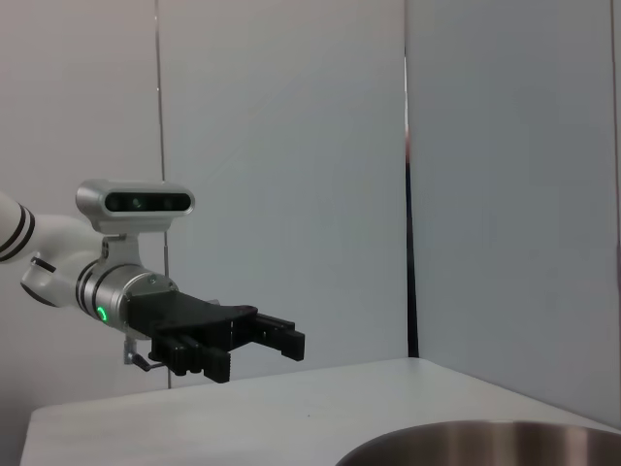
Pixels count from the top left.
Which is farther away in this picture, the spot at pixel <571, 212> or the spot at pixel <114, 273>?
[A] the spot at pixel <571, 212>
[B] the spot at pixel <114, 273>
[A]

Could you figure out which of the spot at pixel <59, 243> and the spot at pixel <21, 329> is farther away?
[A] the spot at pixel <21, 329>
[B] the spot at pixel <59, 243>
[A]

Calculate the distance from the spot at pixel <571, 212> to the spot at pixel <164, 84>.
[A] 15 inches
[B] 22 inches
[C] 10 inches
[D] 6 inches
[B]

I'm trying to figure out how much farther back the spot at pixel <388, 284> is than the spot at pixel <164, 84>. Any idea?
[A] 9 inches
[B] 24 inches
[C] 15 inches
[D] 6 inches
[D]

